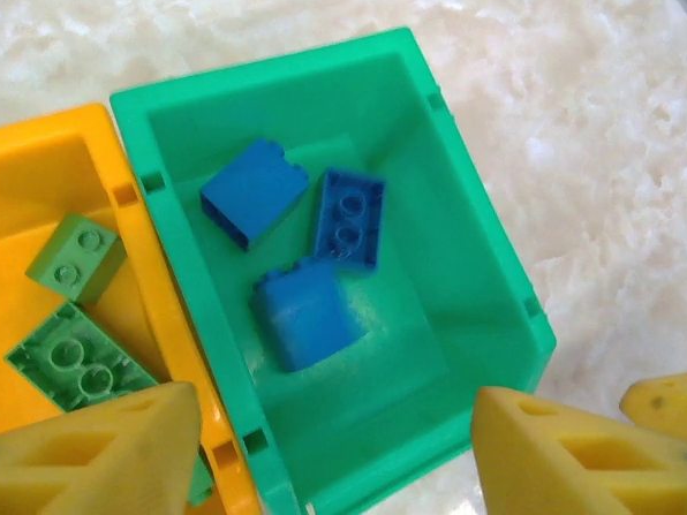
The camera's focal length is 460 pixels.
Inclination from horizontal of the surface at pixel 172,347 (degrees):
6
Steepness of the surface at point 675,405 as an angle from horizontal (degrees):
58
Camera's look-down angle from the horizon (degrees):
73
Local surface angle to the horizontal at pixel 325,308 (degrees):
8
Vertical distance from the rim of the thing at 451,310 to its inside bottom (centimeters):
7.8
